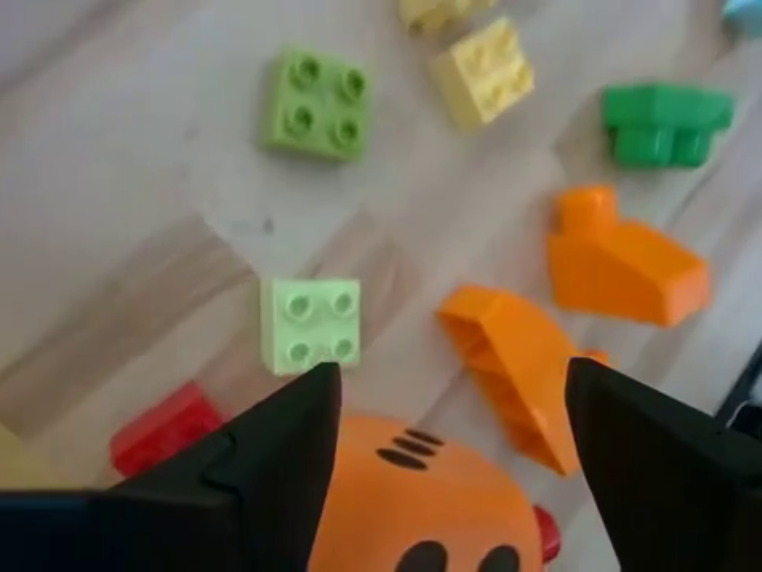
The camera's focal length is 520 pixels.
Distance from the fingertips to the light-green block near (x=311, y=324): 8.3cm.
